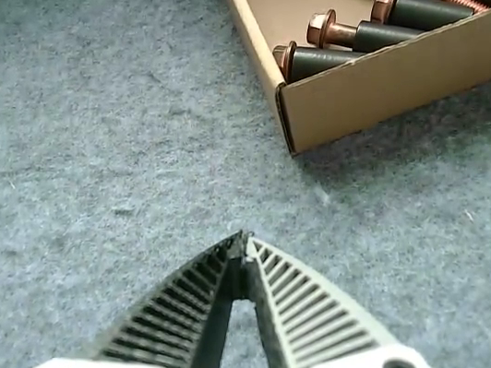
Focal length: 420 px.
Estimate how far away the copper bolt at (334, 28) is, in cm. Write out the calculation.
Actual span ≈ 2.2 cm
Opposite edges: (307, 28), (354, 28)
Apparent span = 354 - 307 = 47 px
Distance = focal length × actual span / apparent span = 420 × 2.2 / 47 = 19.7 cm
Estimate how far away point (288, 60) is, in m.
0.188
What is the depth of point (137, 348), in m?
0.084
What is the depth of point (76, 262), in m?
0.188
